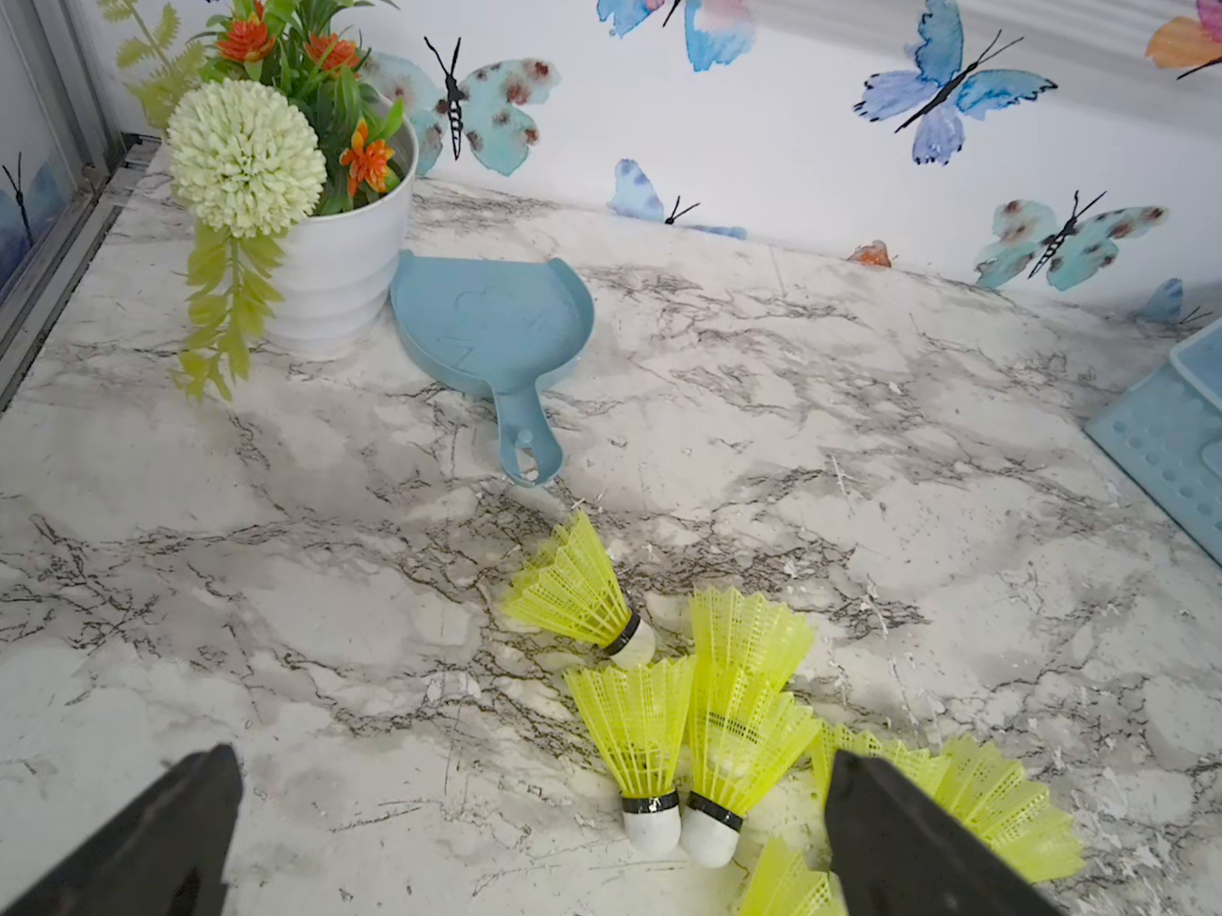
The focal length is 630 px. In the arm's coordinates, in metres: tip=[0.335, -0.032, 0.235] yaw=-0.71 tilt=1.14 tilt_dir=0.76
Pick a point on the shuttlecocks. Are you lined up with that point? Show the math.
Shuttlecocks: at (643, 725)
Where the gripper would land, going straight down: (419, 886)
Error right in the picture ≈ 0.092 m
Error up in the picture ≈ 0.055 m
Picture right, in the arm's axes = (cos(yaw), sin(yaw)) = (cos(-0.71), sin(-0.71)) = (0.758, -0.652)
Picture up, in the arm's axes = (-sin(yaw), cos(yaw)) = (0.652, 0.758)
Move = error right × picture right + error up × picture up = 0.092 × (0.758, -0.652) + 0.055 × (0.652, 0.758) = (0.106, -0.018) m
Target = tip + move = (0.335, -0.032) + (0.106, -0.018) = (0.441, -0.050) m
Length of the move = √(0.106² + (-0.018)²) = 0.108 m
Lined up (within 0.02 m)? 0.108 ≥ 0.02, so no
